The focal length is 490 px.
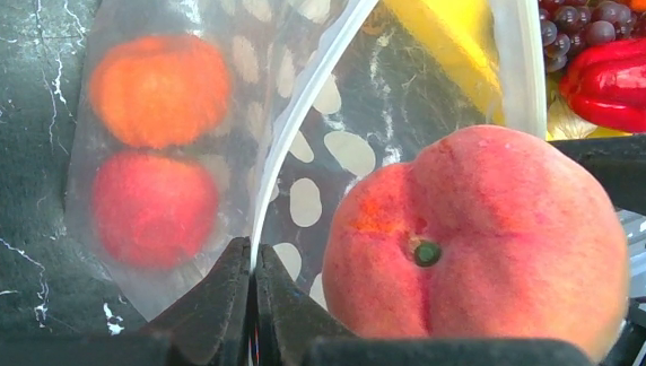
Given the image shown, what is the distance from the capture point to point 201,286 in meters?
0.10

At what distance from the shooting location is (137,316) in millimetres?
345

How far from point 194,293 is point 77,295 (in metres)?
0.27

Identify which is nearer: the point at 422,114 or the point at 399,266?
the point at 399,266

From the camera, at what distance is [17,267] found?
0.30 meters

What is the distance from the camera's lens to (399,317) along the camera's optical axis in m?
0.13

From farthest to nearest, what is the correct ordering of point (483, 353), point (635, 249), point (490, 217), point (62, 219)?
point (635, 249)
point (62, 219)
point (490, 217)
point (483, 353)

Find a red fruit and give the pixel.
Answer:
(153,208)

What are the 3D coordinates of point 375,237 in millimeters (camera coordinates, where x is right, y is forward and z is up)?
(14, 137, -15)

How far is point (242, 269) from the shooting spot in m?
0.12

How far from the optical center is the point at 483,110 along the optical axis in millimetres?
458

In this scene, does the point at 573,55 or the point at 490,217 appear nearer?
the point at 490,217

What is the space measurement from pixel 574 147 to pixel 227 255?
0.355 feet

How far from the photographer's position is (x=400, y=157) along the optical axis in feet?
1.46

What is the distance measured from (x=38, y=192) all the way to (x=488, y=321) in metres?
0.29

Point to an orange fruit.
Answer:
(163, 88)

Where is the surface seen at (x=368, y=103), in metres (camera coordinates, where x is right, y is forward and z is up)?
(0.037, 0.419, 0.066)

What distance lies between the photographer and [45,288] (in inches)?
12.25

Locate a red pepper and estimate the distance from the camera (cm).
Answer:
(630, 83), 43.2 cm

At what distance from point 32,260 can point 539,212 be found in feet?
1.01
